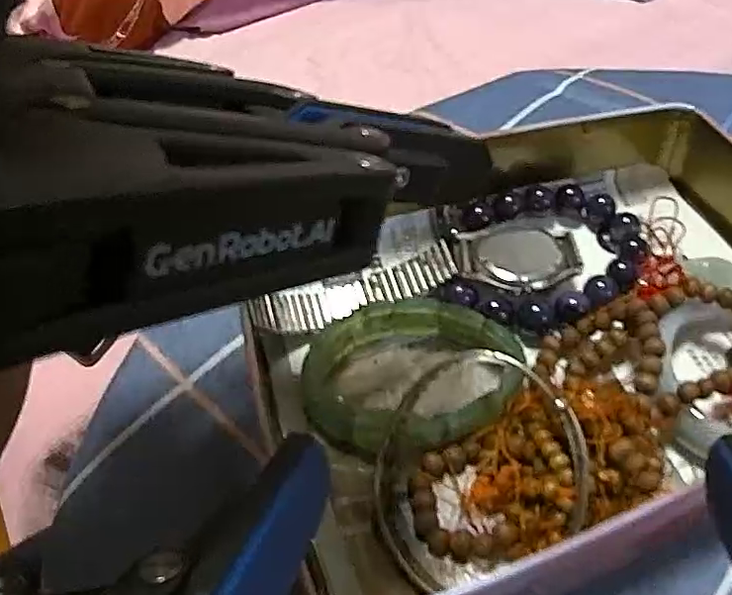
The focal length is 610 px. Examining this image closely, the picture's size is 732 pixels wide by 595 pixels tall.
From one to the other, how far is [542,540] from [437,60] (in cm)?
60.9

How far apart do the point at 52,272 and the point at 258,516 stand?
0.053 meters

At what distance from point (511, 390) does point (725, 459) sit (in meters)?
0.089

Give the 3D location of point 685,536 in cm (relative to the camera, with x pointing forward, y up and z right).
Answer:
(15.4, -7.4, 9.2)

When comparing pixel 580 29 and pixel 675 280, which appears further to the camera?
pixel 580 29

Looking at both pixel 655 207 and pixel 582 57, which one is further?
pixel 582 57

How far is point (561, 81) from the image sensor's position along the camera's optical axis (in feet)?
1.037

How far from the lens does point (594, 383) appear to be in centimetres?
17.6

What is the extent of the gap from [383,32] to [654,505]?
0.723 m

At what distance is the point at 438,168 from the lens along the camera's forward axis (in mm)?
134

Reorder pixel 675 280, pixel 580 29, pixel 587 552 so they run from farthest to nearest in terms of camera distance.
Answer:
pixel 580 29 → pixel 675 280 → pixel 587 552

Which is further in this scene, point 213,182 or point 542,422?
point 542,422

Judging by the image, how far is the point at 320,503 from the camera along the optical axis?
11.2 cm

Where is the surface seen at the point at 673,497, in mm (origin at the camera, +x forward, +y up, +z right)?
(120, -47, 68)

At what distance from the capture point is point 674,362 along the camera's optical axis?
0.187m

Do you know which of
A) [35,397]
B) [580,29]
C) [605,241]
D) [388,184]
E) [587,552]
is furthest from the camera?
[580,29]

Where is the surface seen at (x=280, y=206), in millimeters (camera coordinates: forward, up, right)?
(80, 12, -12)

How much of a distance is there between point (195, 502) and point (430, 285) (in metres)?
0.112

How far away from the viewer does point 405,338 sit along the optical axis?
8.43 inches

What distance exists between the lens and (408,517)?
17.2 centimetres

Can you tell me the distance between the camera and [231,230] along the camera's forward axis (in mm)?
75

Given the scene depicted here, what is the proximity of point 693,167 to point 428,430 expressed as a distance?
6.81 inches

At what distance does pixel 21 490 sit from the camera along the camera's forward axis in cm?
38.0
